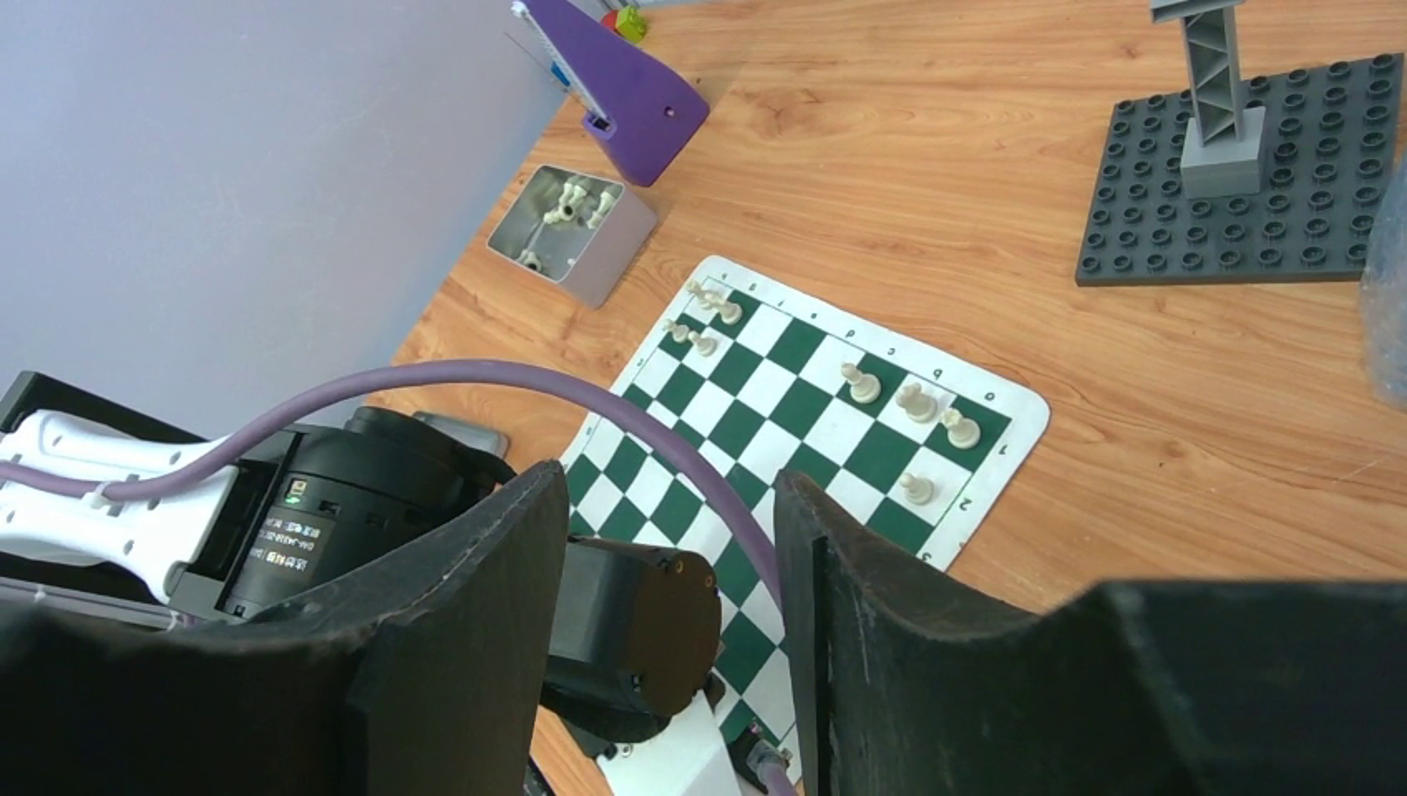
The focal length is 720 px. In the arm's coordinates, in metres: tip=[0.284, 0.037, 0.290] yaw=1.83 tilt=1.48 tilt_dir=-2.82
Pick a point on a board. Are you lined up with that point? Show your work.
Board: pixel (754, 398)
Going straight down, the gripper lands at: (1005, 693)
Gap right in the picture: about -0.130 m
Gap up in the picture: about 0.216 m
Picture right, in the arm's axes = (cos(yaw), sin(yaw)) = (cos(1.83), sin(1.83)) = (-0.256, 0.967)
Picture up, in the arm's axes = (-sin(yaw), cos(yaw)) = (-0.967, -0.256)
Move = gap right * picture right + gap up * picture up = -0.130 * (-0.256, 0.967) + 0.216 * (-0.967, -0.256) = (-0.176, -0.181) m
New position = tip + move = (0.284, 0.037) + (-0.176, -0.181) = (0.108, -0.144) m
Distance to move = sqrt((-0.176)^2 + (-0.181)^2) = 0.252 m
Lined up (within 0.02 m)? 0.252 >= 0.02, so no
